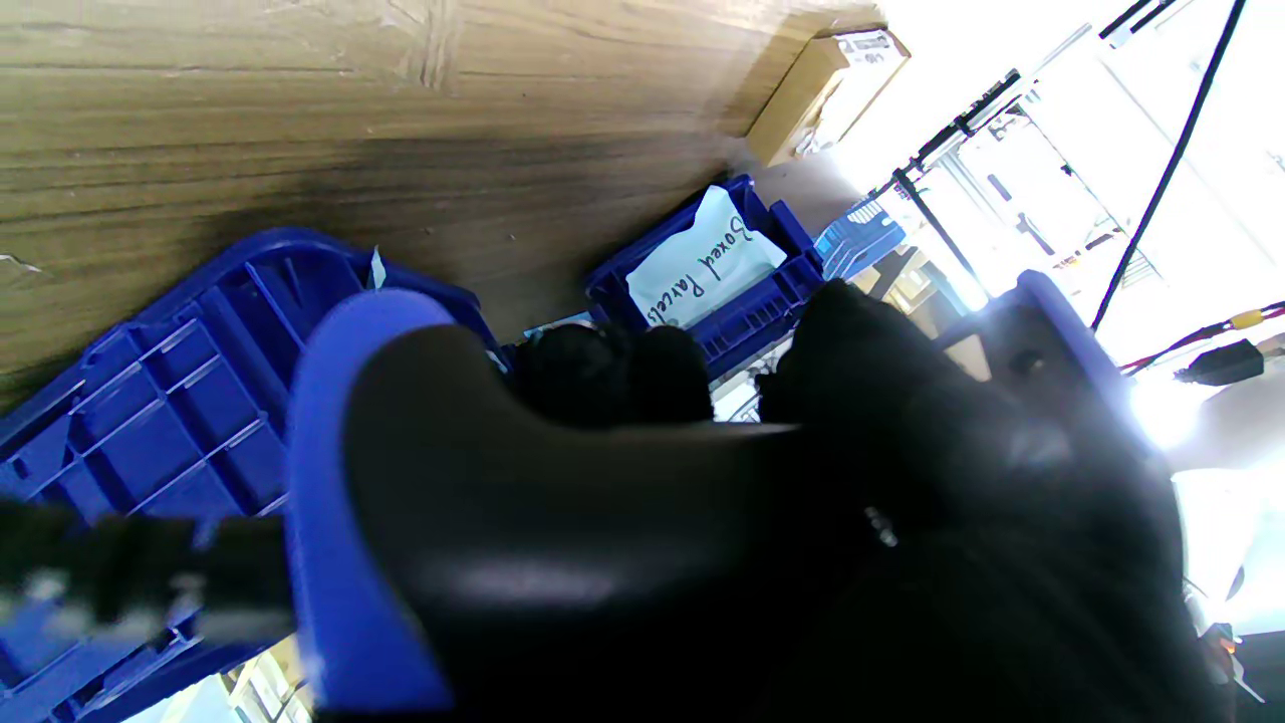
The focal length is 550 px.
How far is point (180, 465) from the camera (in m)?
0.20
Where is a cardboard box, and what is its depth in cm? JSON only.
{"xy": [845, 68], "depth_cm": 40.2}
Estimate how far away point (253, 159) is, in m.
0.22
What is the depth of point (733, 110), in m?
0.43
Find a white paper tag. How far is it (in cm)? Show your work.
Pixel: (716, 257)
Edge pixels: (646, 318), (745, 225)
Span in pixels = sqrt((745 - 646)^2 + (318 - 225)^2) = 136 px
Physical span ≈ 12.4 cm
Distance = focal length * physical span / span in pixels = 550 * 12.4 / 136 = 50.1 cm
